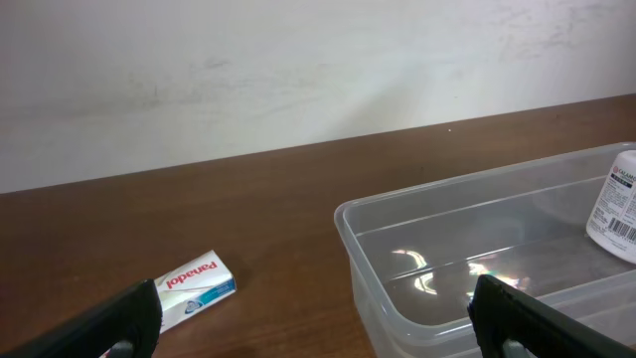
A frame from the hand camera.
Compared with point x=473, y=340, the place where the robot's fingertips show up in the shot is higher.
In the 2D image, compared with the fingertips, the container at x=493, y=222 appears higher.
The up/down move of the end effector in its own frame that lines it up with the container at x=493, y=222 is 10.3 cm down.
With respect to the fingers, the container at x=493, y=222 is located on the right.
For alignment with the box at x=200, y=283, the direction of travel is left.
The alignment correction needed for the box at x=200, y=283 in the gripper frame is 11.0 cm left and 14.6 cm down.
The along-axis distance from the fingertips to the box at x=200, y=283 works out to 15.5 cm.
